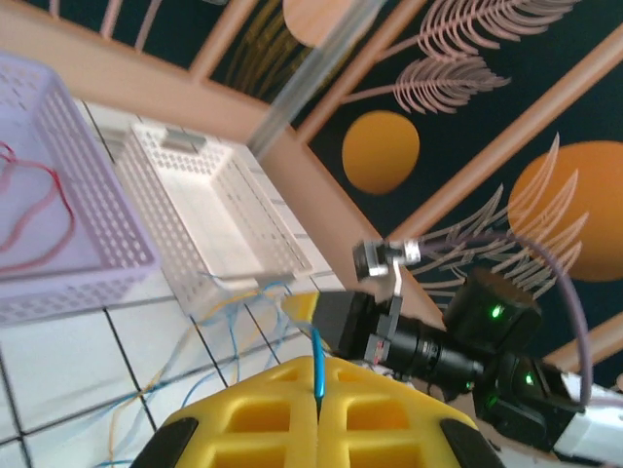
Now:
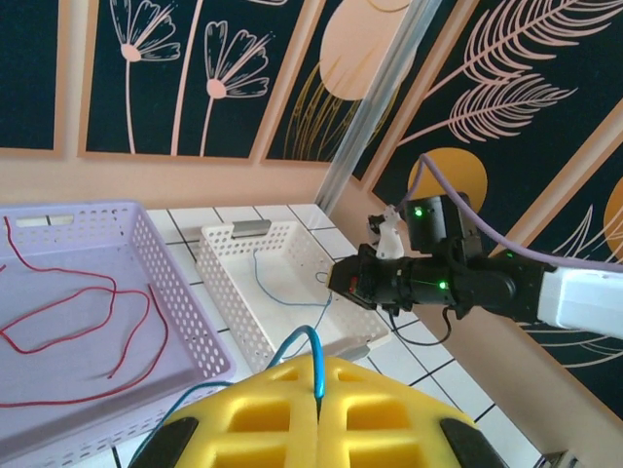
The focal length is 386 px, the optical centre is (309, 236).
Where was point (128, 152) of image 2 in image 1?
[44, 9]
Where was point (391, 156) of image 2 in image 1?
[334, 111]
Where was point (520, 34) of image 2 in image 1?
[474, 18]
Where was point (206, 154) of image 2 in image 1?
[144, 49]
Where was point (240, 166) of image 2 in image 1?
[178, 78]
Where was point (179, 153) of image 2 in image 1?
[113, 36]
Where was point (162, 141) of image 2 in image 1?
[91, 12]
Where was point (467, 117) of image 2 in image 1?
[412, 86]
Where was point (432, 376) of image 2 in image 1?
hidden
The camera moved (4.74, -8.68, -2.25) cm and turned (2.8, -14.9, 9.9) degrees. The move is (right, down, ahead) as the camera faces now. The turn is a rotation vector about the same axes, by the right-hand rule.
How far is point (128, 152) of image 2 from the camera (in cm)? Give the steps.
In image 1: (44, 9)
Lens distortion: small
Corrected for the turn = (44, 9) rotated by (-2.8, 14.9, -9.9) degrees = (149, 95)
Shift in y = 95 - 152 = -57 px
Pixels from centre = 95 - 236 = -141 px
Depth = (focal length · move down - pixels from centre · move ahead) / shift = (386 · (-8.68) - (-141) · (-2.25)) / (-57) = (-3350.48 - 317.25) / (-57) = -3667.73 / (-57) = 64.3 cm
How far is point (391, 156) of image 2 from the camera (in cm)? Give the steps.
In image 1: (334, 111)
Lens distortion: small
Corrected for the turn = (334, 111) rotated by (-2.8, 14.9, -9.9) degrees = (416, 115)
Shift in y = 115 - 156 = -41 px
Pixels from centre = 115 - 236 = -121 px
Depth = (focal length · move down - pixels from centre · move ahead) / shift = (386 · (-8.68) - (-121) · (-2.25)) / (-41) = (-3350.48 - 272.25) / (-41) = -3622.73 / (-41) = 88.4 cm
